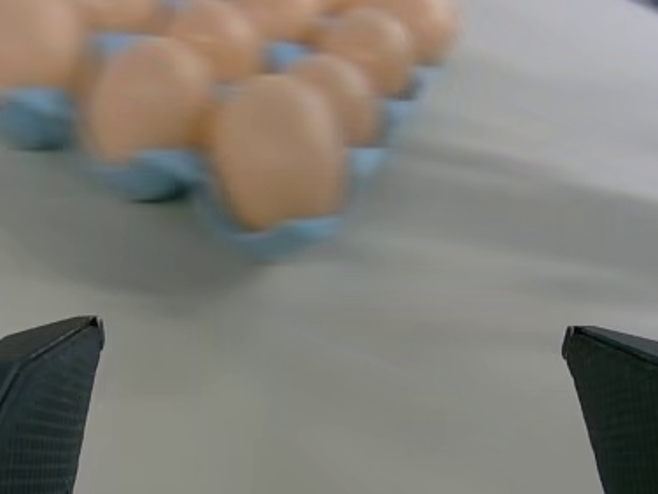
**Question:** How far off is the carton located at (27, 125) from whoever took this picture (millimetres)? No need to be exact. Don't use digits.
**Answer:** Two hundred thirteen millimetres

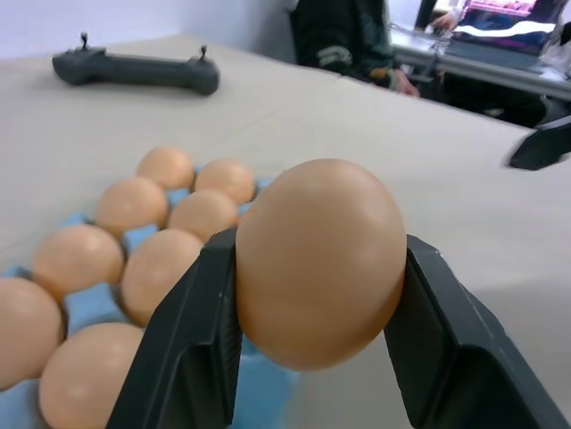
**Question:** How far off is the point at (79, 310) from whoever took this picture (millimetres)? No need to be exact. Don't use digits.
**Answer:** One hundred forty-seven millimetres

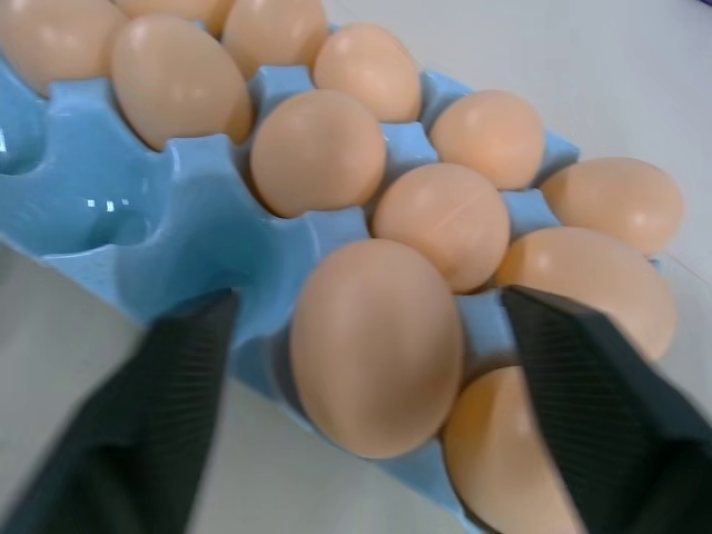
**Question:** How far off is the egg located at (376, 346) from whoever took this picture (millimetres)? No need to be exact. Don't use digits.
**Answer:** Ninety-nine millimetres

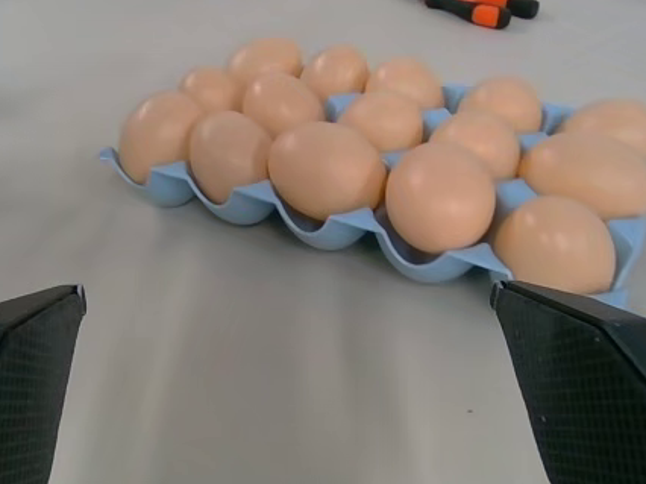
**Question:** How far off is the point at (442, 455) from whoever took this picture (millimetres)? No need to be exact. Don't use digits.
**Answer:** One hundred ninety millimetres

